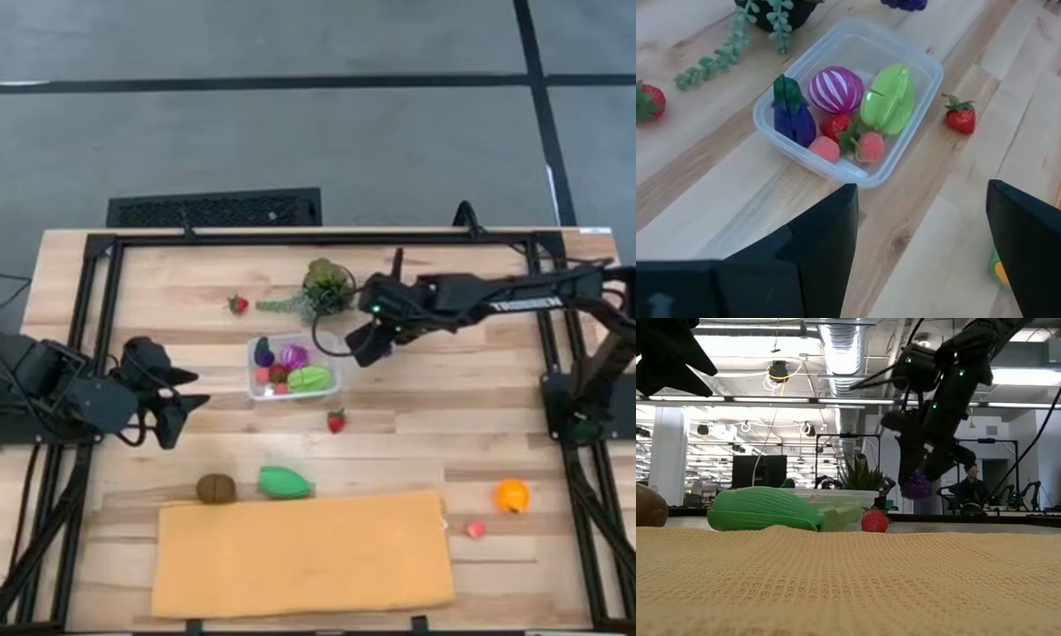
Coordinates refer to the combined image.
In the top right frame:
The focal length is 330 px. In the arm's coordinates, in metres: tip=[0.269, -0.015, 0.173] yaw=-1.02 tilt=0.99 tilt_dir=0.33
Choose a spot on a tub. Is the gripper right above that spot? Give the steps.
Tub: at (908, 128)
Going straight down, the gripper lands at: (832, 292)
Gap right in the image ≈ 0.047 m
Gap up in the image ≈ 0.131 m
Image right, in the arm's axes = (cos(yaw), sin(yaw)) = (cos(-1.02), sin(-1.02)) = (0.523, -0.852)
Image up, in the arm's axes = (-sin(yaw), cos(yaw)) = (0.852, 0.523)
Move = gap right × image right + gap up × image up = 0.047 × (0.523, -0.852) + 0.131 × (0.852, 0.523) = (0.136, 0.028) m
Target = tip + move = (0.269, -0.015) + (0.136, 0.028) = (0.405, 0.013) m
Distance to move = √(0.136² + 0.028²) = 0.139 m
Lined up (within 0.02 m)? 0.139 ≥ 0.02, so no
